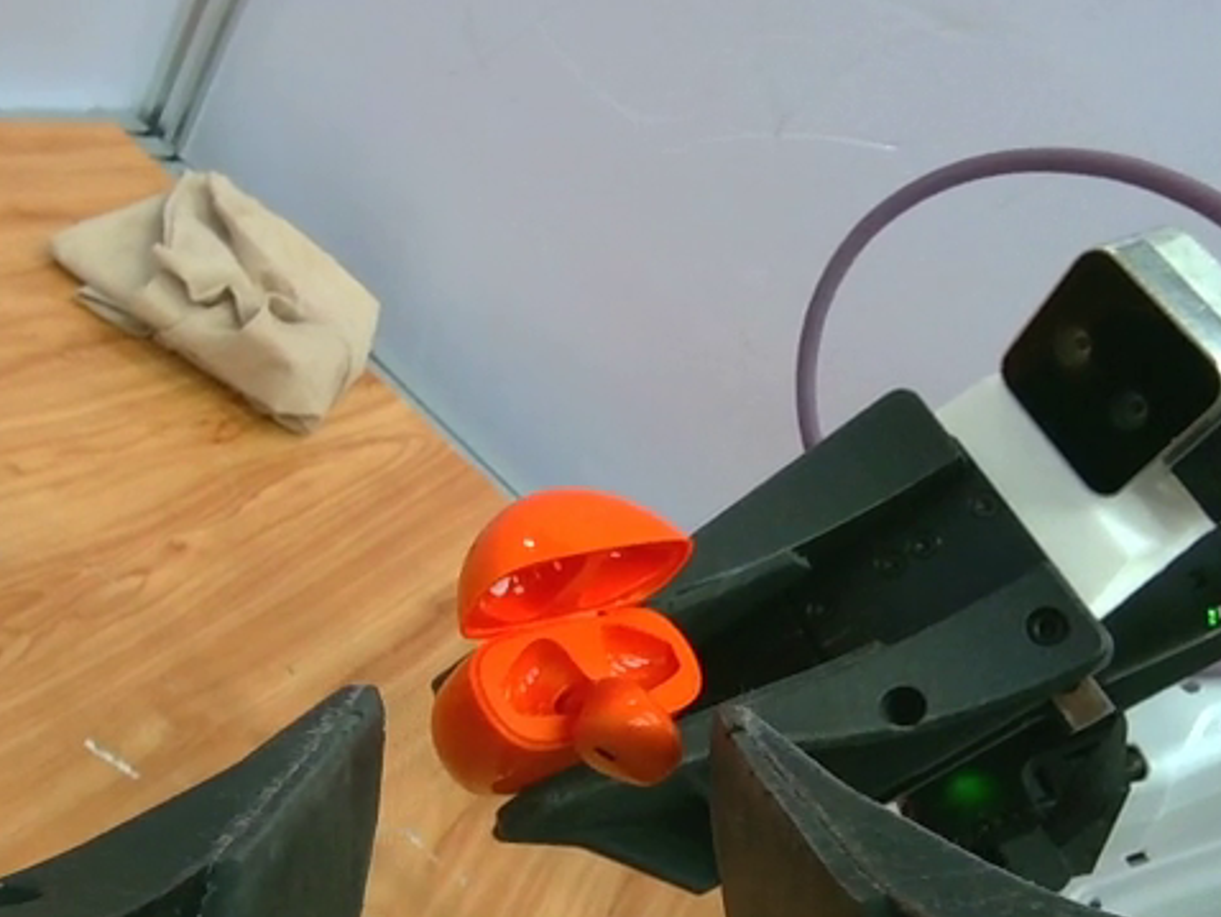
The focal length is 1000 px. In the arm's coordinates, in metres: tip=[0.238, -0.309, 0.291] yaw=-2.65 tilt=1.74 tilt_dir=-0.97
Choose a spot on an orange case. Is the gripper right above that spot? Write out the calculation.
Orange case: pixel (583, 675)
Where the gripper would land: (525, 735)
Offset right in the image: about 0.006 m
Offset up in the image: about 0.011 m
Image right, in the arm's axes = (cos(yaw), sin(yaw)) = (cos(-2.65), sin(-2.65)) = (-0.882, -0.472)
Image up, in the arm's axes = (-sin(yaw), cos(yaw)) = (0.472, -0.882)
Move = offset right * image right + offset up * image up = 0.006 * (-0.882, -0.472) + 0.011 * (0.472, -0.882) = (0.000, -0.013) m
Goal = tip + move = (0.238, -0.309) + (0.000, -0.013) = (0.238, -0.322) m
Length of the move = sqrt(0.000^2 + (-0.013)^2) = 0.013 m
Lined up (within 0.02 m)? 0.013 < 0.02, so yes
